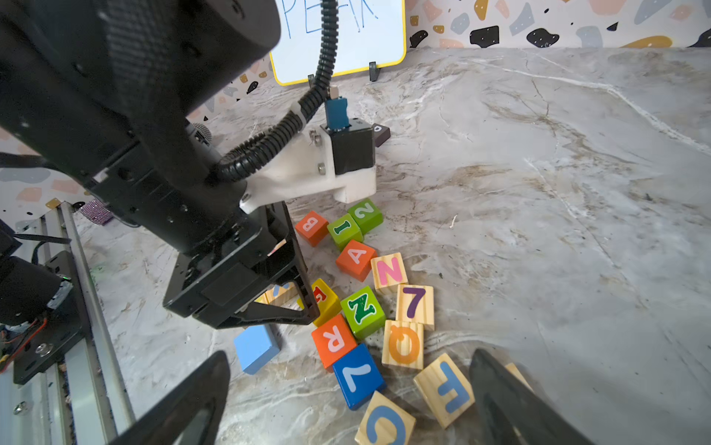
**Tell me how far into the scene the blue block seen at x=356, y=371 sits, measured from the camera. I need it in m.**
0.181 metres.

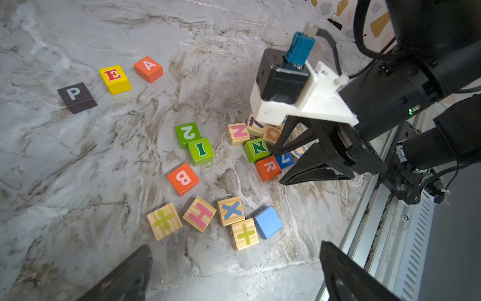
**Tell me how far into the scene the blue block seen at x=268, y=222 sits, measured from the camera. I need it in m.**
0.223 metres.

